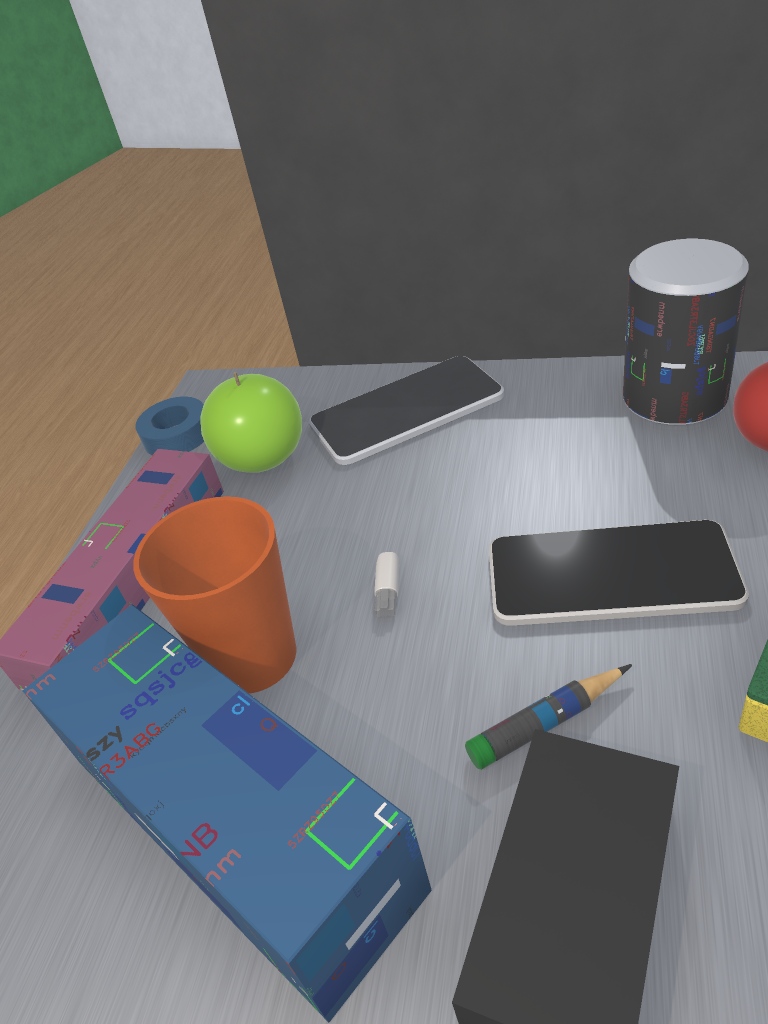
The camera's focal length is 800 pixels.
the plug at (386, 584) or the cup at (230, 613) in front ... cup
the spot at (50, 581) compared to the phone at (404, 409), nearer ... spot at (50, 581)
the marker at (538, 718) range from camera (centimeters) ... 40.0
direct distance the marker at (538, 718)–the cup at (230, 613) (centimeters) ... 16.4
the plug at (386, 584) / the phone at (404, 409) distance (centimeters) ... 18.8
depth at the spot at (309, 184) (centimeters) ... 89.2
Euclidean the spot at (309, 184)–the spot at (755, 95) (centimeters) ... 45.7
